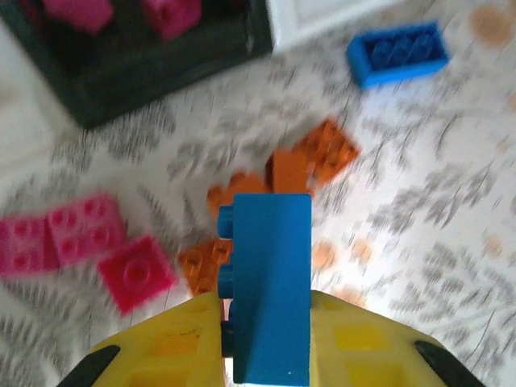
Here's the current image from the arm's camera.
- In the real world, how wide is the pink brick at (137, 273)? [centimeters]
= 3.2
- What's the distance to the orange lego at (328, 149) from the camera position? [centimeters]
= 19.2
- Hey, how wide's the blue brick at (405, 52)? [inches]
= 1.4
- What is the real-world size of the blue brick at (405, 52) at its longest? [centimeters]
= 6.6
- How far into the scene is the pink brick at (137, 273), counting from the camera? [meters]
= 0.165
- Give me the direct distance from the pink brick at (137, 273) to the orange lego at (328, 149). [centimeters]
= 13.0
